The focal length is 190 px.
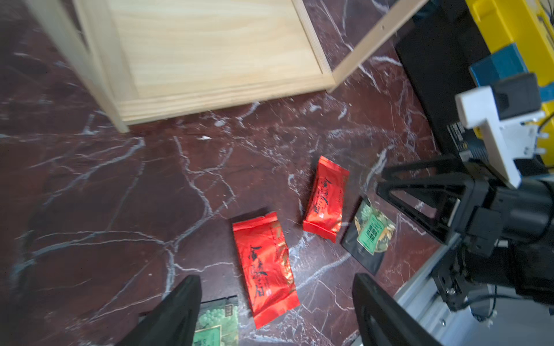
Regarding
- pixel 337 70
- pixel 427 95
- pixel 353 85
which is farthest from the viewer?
pixel 427 95

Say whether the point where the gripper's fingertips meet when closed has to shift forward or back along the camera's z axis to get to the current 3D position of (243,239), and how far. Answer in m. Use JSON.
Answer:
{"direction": "forward", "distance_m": 0.120}

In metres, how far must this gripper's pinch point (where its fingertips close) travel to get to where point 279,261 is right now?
0.138

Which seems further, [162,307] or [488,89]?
[488,89]

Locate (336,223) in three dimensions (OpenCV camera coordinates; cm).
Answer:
(8.1, 6.5, 26.5)

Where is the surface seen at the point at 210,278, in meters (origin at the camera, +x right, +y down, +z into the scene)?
(-0.070, 0.105, 0.206)

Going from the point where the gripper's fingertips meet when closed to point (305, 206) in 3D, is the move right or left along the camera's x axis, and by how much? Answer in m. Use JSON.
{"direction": "right", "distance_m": 0.041}

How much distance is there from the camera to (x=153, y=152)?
0.210 metres

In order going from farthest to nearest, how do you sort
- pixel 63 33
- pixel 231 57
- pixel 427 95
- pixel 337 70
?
1. pixel 427 95
2. pixel 337 70
3. pixel 231 57
4. pixel 63 33

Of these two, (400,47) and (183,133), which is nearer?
(183,133)

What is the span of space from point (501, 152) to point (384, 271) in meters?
0.212

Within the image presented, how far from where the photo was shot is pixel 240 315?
0.691 feet

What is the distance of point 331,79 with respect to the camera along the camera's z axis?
1.036 feet

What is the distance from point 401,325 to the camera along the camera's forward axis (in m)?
0.062

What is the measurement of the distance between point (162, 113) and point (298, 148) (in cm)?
17.7

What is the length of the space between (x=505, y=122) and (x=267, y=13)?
0.311 meters

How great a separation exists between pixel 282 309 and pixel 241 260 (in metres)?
0.072

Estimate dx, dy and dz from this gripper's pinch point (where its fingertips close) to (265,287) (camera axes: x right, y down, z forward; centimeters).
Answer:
(-1.2, 6.6, 11.3)

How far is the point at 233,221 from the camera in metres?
0.229

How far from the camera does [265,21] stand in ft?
0.949

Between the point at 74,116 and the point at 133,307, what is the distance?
7.11 inches

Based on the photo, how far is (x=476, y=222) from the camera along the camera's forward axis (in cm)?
17.6

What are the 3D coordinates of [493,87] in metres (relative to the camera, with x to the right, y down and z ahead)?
(0.190, -0.069, 0.169)

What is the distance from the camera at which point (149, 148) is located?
21.0 cm

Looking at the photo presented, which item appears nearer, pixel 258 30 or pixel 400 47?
pixel 258 30

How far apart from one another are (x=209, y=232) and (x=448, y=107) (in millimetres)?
519

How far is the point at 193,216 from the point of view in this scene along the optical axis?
213mm
